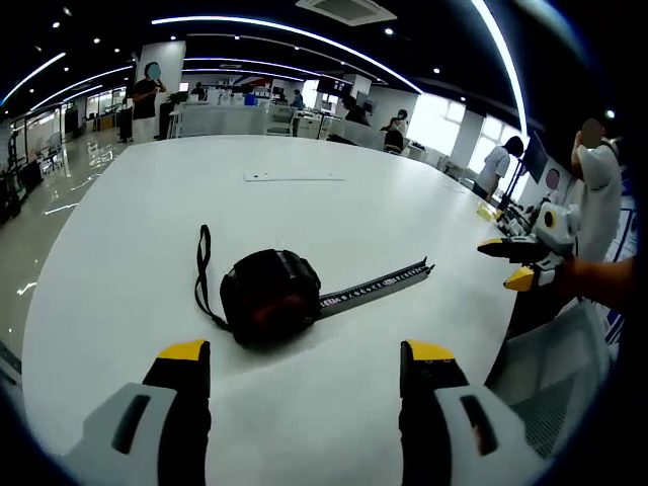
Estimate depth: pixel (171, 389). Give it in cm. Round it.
~5 cm

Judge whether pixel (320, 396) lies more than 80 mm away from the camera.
yes

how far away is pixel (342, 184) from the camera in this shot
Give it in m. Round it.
~0.58 m

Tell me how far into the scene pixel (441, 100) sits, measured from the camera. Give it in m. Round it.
~4.35 m

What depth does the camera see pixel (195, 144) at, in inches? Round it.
~26 in

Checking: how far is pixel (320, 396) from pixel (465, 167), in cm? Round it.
~602 cm

